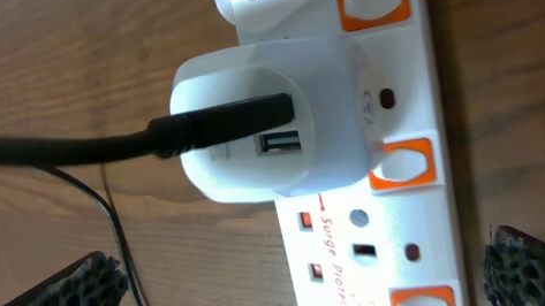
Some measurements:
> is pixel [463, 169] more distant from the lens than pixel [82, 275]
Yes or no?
yes
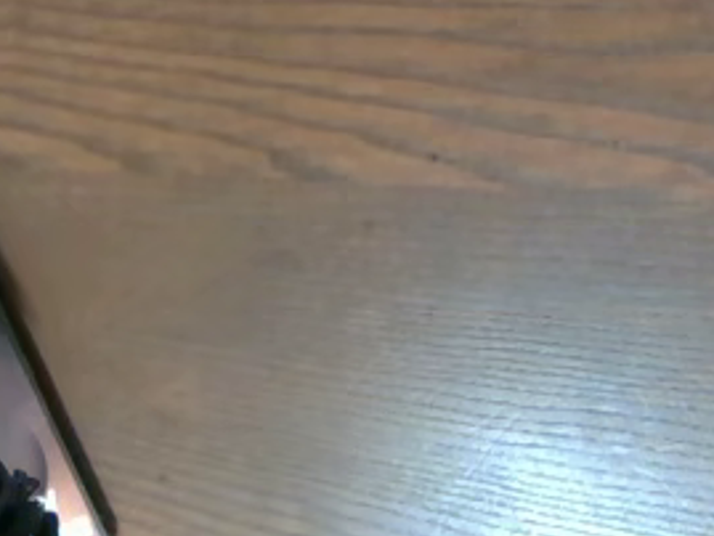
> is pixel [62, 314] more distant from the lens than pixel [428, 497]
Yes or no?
yes
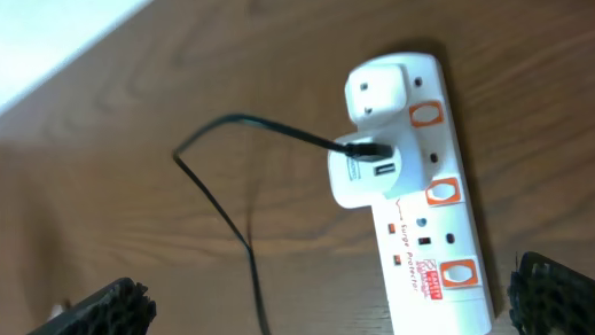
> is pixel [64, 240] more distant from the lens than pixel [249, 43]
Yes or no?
yes
